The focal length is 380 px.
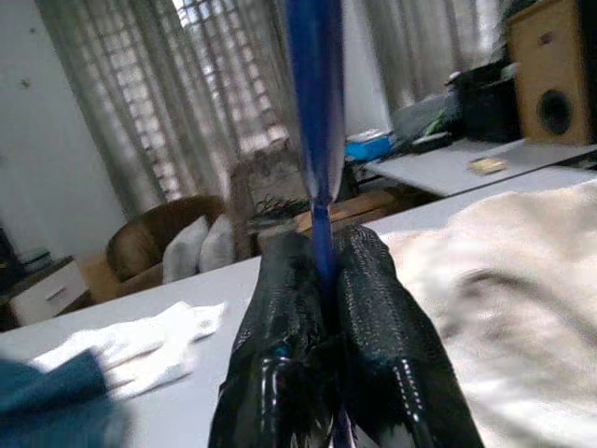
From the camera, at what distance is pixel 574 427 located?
0.207 metres

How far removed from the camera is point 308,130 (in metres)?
0.066

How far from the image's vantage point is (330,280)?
0.253 ft

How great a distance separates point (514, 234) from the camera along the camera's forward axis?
311 millimetres

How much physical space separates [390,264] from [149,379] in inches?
16.40

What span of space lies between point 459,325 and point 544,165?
71.6 centimetres

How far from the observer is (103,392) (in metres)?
0.410

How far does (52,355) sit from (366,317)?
0.586 metres

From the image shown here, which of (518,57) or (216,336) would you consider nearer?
(216,336)

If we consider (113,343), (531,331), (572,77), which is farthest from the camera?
(572,77)

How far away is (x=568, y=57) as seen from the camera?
821mm

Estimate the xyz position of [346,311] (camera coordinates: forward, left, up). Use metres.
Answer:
(0.066, -0.008, -0.016)

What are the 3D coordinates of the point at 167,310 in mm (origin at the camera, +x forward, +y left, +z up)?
(582, 204, -139)

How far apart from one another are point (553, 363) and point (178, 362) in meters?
0.367

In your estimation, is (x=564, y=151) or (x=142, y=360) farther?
(x=564, y=151)

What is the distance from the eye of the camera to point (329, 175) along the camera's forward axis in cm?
7.1

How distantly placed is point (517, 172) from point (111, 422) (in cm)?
84.0

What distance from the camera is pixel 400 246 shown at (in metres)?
0.436

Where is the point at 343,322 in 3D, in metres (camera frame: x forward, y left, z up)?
(0.065, -0.008, -0.017)

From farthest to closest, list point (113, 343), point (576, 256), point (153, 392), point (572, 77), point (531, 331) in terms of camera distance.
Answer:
point (572, 77)
point (113, 343)
point (153, 392)
point (576, 256)
point (531, 331)

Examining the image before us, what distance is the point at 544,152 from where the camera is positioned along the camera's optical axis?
87.6 centimetres

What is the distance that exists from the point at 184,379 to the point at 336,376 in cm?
38.4

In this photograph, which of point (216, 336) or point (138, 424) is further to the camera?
point (216, 336)
